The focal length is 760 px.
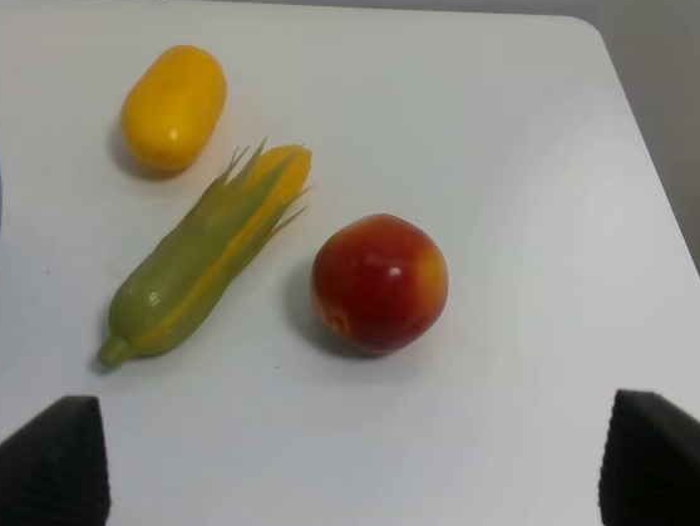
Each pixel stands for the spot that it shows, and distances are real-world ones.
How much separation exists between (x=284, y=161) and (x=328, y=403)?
0.540 feet

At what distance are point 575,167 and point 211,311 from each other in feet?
0.991

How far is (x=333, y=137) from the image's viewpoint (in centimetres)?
58.8

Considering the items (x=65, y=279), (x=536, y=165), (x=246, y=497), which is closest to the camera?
(x=246, y=497)

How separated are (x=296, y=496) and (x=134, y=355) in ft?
0.394

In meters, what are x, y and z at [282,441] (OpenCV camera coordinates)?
(-0.037, 0.098, 0.422)

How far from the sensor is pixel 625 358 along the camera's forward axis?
47.8 cm

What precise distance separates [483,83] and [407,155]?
0.119 metres

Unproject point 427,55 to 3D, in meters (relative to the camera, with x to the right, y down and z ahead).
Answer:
(0.067, -0.180, 0.667)

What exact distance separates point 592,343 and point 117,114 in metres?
0.380

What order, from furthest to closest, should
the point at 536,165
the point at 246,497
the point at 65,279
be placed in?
the point at 536,165
the point at 65,279
the point at 246,497

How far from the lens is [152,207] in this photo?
52.4 cm

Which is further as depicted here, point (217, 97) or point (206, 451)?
point (217, 97)

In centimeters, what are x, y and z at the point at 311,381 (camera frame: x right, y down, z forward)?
(-2.2, 6.9, 44.8)

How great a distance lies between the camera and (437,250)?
441mm

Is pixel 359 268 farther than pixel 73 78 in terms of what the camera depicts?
No

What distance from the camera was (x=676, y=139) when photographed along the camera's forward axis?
92.3 centimetres

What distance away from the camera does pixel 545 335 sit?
48.4 centimetres

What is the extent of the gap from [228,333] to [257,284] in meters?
0.042

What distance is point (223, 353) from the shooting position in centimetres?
45.4

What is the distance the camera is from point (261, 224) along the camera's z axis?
0.481 metres

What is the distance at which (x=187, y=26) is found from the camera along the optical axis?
663 millimetres
